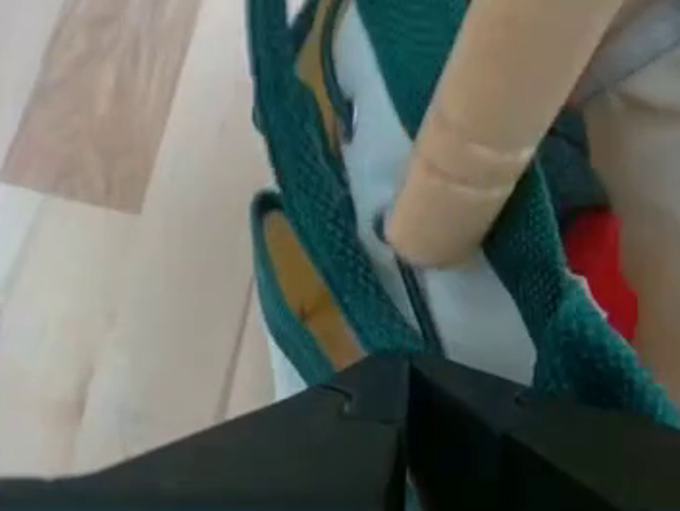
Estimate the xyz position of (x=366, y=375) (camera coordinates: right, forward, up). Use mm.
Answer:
(4, 82, -16)

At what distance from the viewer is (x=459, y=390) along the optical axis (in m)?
0.07

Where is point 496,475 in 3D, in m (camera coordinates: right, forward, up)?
(0.016, 0.062, -0.022)

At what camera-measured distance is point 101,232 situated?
8.32 inches

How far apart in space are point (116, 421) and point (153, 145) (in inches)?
3.76

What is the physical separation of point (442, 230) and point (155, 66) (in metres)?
0.17

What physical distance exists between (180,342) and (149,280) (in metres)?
0.02

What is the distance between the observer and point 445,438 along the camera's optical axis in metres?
0.07

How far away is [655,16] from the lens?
0.493 ft

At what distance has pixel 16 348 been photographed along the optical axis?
0.639 ft

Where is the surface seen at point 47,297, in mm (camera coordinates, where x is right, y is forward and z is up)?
(-94, 201, -14)

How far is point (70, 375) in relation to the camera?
197 mm

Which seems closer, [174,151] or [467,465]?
[467,465]

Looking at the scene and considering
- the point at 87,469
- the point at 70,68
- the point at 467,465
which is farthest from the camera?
the point at 70,68

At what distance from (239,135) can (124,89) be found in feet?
0.14

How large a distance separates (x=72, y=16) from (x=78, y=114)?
3.9cm

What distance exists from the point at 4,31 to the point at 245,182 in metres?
0.10

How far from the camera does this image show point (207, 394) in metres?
0.21

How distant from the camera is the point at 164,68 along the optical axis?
23.4 centimetres

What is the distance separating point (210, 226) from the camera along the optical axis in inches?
8.73

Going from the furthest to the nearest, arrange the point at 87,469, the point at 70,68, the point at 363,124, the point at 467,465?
1. the point at 70,68
2. the point at 87,469
3. the point at 363,124
4. the point at 467,465

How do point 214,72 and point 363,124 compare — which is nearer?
point 363,124

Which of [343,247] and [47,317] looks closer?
[343,247]
